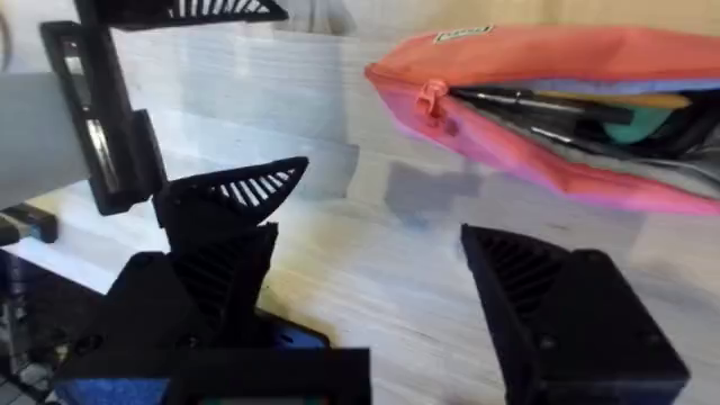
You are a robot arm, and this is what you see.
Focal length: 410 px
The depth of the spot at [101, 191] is 22.7 centimetres.
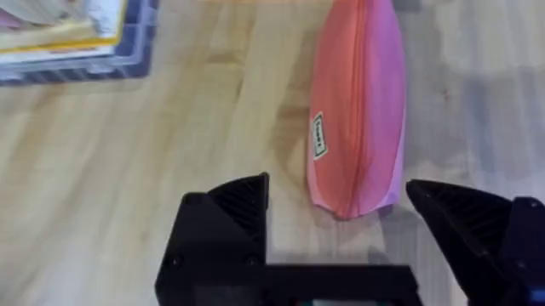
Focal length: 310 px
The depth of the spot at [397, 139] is 25.9 centimetres.
